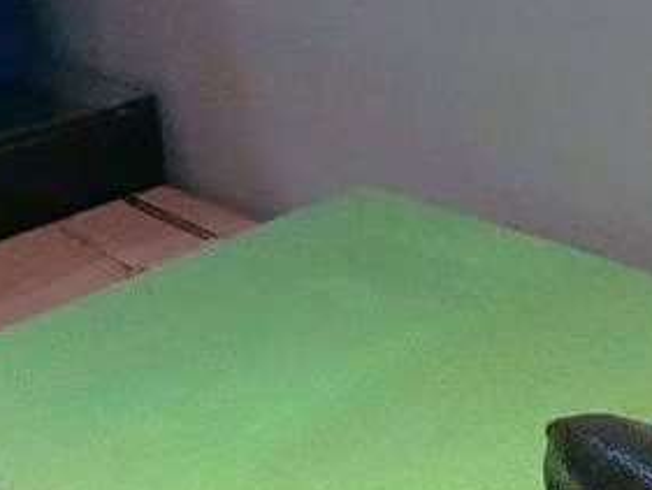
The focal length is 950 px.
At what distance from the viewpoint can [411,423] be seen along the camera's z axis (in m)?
0.51

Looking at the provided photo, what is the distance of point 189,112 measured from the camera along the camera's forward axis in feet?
3.21

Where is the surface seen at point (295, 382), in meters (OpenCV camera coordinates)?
(-0.018, 0.080, 0.545)

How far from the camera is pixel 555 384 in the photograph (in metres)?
0.55

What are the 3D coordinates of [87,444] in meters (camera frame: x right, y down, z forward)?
(-0.127, 0.106, 0.485)

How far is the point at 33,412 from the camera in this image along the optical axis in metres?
0.51

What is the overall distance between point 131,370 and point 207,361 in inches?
1.83

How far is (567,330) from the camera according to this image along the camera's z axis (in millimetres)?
604

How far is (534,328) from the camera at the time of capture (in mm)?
606

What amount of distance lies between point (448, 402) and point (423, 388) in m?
0.02

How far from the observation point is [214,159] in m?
0.97

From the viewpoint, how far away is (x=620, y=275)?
673 millimetres

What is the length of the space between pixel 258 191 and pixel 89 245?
0.17m

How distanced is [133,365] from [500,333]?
0.23m

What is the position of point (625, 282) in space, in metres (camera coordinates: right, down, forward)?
(0.194, 0.027, 0.662)

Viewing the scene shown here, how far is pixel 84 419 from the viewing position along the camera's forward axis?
0.51 m
